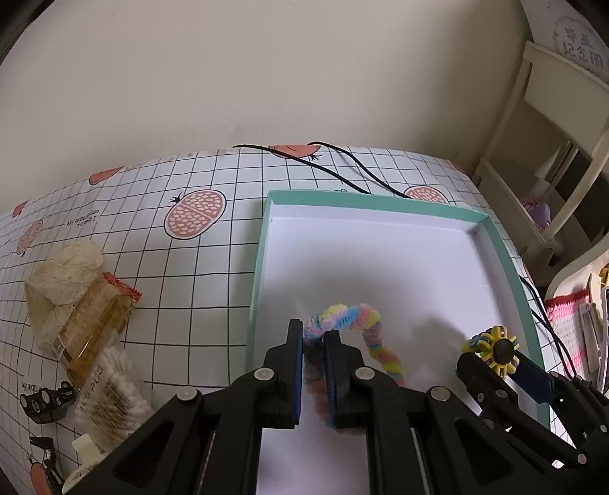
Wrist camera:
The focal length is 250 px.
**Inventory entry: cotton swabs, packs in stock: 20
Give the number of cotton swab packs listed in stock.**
20 packs

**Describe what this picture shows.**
Black robot grippers reach over a white tray with a green rim, where a fuzzy pastel-coloured loop can be seen, with bagged items to the left and a white shelf unit to the right.

**Find the depth of the point at (493, 349).**
Approximately 0.111 meters.

**What's farther from the viewpoint: pixel (256, 195) or pixel (375, 168)?**
Looks like pixel (375, 168).

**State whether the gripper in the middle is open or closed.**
It is nearly closed, with only a narrow gap between its two black fingers.

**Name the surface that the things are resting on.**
They are on a table covered with a white, grid-patterned cloth printed with fruit.

